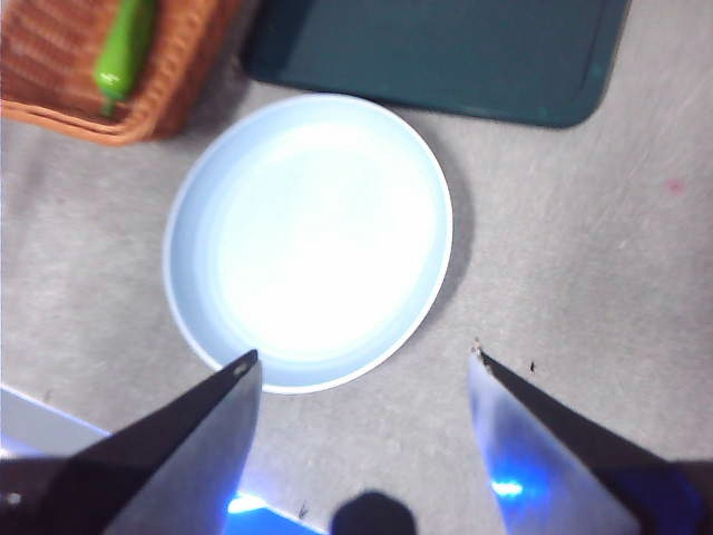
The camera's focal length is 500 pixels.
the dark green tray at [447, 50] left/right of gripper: Right
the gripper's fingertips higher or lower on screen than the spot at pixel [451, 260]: Lower
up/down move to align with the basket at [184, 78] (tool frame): 6.6 centimetres up
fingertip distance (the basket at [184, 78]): 31.8 centimetres
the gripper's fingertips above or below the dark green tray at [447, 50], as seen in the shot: Below
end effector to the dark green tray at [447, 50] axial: 27.6 centimetres
